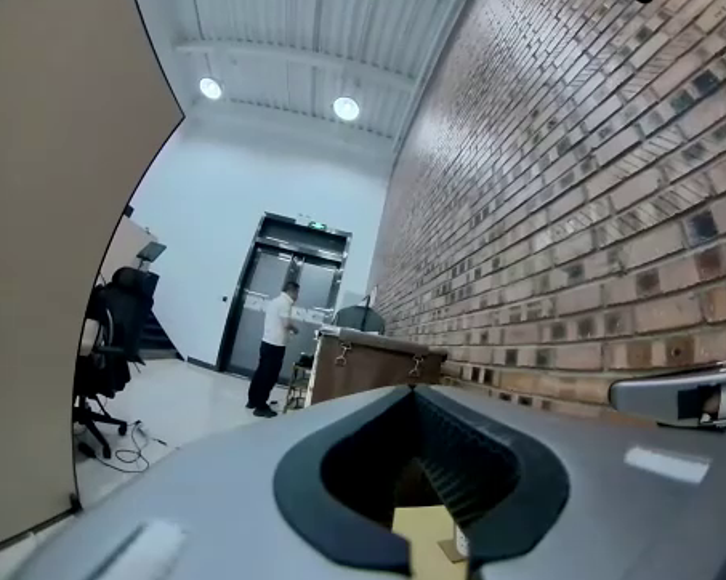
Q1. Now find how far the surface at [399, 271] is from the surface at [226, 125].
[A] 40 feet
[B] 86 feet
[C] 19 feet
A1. C

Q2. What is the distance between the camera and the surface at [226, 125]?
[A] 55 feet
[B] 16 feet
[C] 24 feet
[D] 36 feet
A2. B

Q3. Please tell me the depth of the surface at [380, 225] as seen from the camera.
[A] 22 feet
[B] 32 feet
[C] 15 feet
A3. C

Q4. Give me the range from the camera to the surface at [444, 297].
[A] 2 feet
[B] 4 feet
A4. B

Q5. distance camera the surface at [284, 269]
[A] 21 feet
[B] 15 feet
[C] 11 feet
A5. B

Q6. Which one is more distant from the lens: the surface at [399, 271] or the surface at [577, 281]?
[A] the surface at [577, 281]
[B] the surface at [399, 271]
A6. B

